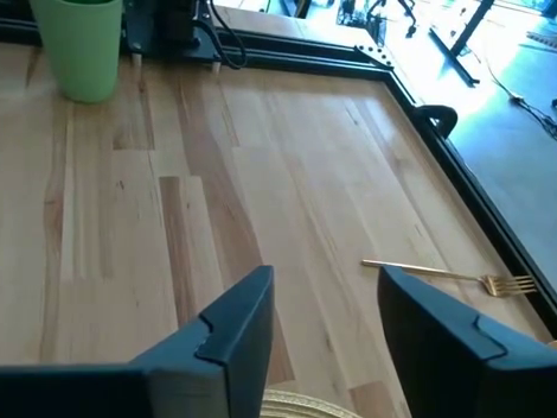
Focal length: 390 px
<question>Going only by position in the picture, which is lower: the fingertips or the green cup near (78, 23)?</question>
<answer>The fingertips are lower in the picture.</answer>
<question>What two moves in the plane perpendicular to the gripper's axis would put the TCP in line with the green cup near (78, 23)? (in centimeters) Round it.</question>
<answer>The gripper should go 22 centimeters left and 10 centimeters up.</answer>
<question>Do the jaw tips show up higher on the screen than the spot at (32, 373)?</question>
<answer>Yes.</answer>
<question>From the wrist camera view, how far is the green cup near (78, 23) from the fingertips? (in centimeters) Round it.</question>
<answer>About 39 centimeters.</answer>
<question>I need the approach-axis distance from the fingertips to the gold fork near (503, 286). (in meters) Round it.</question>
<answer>I'd say 0.31 meters.</answer>
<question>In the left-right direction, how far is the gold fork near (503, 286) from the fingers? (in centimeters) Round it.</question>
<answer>It comes to 24 centimeters right.</answer>
